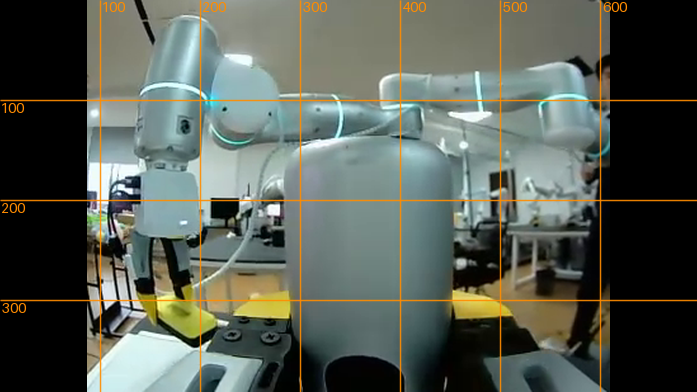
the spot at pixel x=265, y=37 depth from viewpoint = 2.23m
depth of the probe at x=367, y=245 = 0.07m
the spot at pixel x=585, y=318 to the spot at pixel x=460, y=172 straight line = 4.12m
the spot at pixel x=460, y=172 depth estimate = 4.85m
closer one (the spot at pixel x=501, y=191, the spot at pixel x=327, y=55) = The spot at pixel x=327, y=55
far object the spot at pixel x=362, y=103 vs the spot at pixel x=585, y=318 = The spot at pixel x=585, y=318
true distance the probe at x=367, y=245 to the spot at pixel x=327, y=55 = 2.97m
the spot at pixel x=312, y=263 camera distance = 0.07m
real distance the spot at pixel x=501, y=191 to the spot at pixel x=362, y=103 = 5.16m
